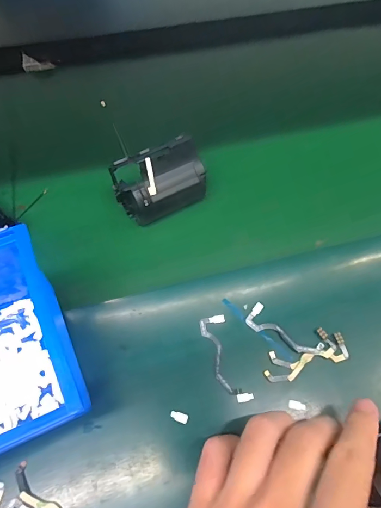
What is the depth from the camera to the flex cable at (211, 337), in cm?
24.0
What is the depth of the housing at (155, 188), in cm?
29.4
